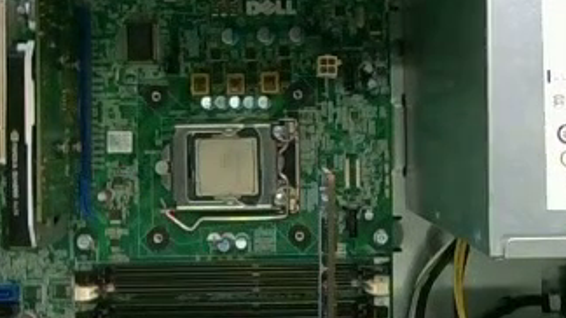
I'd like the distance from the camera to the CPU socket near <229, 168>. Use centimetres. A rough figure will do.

Looks like 36 centimetres.

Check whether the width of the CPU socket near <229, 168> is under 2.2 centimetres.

no

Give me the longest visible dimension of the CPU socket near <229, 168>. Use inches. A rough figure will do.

Best guess, 3 inches.

